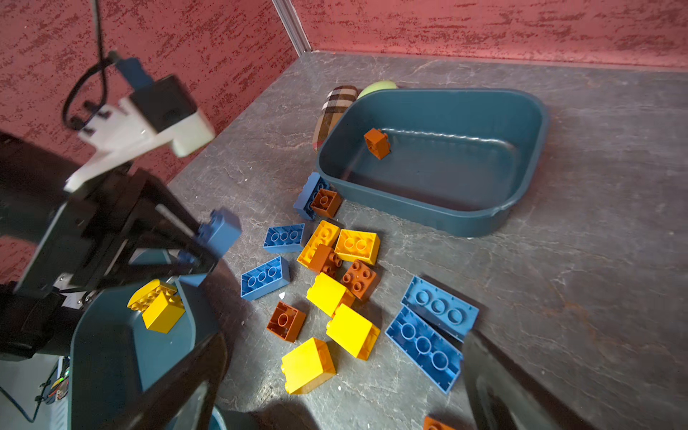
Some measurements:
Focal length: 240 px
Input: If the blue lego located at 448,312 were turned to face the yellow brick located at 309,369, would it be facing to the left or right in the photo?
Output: Left.
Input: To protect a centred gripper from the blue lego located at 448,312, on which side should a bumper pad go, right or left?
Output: Right.
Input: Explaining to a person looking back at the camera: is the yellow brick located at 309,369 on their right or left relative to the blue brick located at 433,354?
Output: Right.
